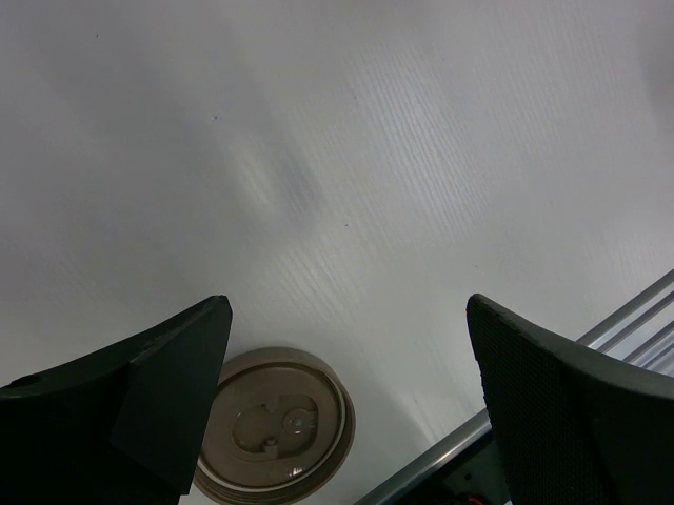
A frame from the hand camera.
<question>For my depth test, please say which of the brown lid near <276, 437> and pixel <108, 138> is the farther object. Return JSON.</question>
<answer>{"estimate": "brown lid near <276, 437>"}</answer>
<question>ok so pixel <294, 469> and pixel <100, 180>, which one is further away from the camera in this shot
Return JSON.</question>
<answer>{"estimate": "pixel <294, 469>"}</answer>
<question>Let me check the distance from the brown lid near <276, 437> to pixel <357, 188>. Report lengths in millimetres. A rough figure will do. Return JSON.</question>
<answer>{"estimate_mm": 184}</answer>
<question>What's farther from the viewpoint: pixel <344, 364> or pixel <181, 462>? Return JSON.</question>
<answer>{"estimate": "pixel <344, 364>"}</answer>
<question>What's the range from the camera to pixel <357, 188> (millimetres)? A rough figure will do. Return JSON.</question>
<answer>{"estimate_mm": 272}</answer>
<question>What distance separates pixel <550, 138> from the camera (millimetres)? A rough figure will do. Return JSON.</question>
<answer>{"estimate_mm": 305}</answer>
